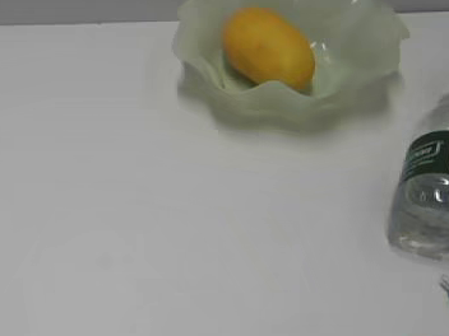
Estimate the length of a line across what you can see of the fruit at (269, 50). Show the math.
True span ≈ 6.0 cm
Opposite edges: (250, 78), (289, 23)
Span in pixels = √((289 - 250)² + (78 - 23)²) = 67 px
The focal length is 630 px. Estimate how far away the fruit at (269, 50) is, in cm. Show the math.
Distance = focal length × true span / span in pixels = 630 × 6.0 / 67 = 56.4 cm
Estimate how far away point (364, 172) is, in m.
0.52
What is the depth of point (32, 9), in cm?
68.7
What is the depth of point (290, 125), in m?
0.57
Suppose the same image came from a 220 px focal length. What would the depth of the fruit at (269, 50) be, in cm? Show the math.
Distance = focal length × true span / span in pixels = 220 × 6.0 / 67 = 19.7 cm
